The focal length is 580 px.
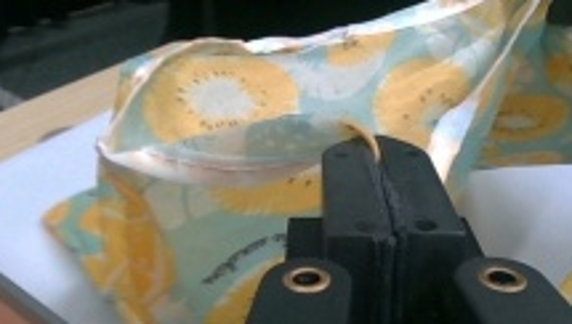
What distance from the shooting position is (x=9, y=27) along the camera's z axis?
213.1cm

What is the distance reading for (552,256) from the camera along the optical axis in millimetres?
403

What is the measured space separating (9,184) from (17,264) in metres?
0.08

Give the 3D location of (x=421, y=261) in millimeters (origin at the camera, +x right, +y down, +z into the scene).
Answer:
(19, 14, 80)

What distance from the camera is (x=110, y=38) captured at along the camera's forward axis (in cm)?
218.9

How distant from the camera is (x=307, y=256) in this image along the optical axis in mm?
91

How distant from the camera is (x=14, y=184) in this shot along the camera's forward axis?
42.6 centimetres

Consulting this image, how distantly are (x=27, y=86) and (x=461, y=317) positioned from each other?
198.4cm

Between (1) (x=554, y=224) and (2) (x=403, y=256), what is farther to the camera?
(1) (x=554, y=224)

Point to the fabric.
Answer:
(219,102)

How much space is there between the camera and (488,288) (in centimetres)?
6.8

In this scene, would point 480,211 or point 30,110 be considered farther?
point 30,110

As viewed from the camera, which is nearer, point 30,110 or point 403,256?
point 403,256

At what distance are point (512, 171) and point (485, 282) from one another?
45.5cm

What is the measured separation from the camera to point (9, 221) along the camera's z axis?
0.39 meters

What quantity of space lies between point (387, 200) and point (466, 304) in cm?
2.8

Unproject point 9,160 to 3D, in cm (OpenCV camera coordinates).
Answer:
(-20.9, -0.1, 44.8)

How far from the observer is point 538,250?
0.41m
